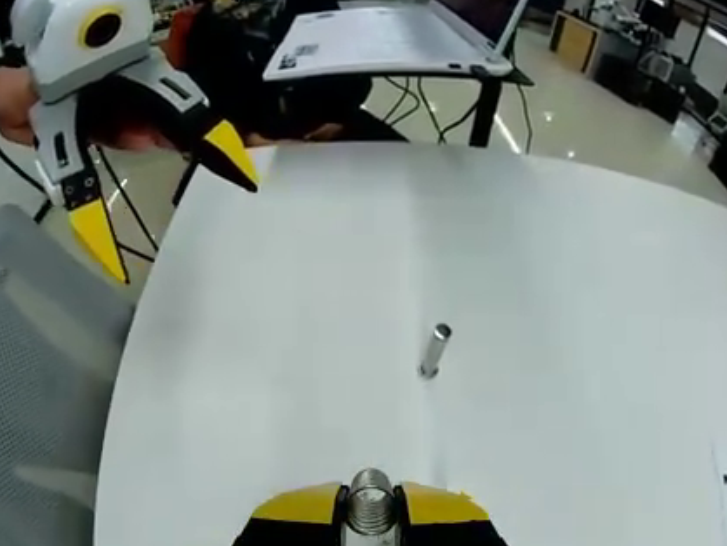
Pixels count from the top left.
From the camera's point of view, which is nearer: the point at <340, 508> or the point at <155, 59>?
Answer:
the point at <340, 508>
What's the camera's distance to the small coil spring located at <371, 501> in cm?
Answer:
about 10.0 cm
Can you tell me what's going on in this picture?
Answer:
A gripper with yellow-tipped jaws holds a metal coil above a white table where a small metal pin stands, while another yellow-tipped gripper hovers at the upper left and an office-like room with a laptop is in the background.
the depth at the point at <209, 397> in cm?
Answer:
about 25.1 cm
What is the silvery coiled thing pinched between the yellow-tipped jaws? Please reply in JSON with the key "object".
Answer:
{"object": "spring"}
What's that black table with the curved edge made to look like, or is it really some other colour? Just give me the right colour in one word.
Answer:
White
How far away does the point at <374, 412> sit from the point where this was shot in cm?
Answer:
about 24.8 cm
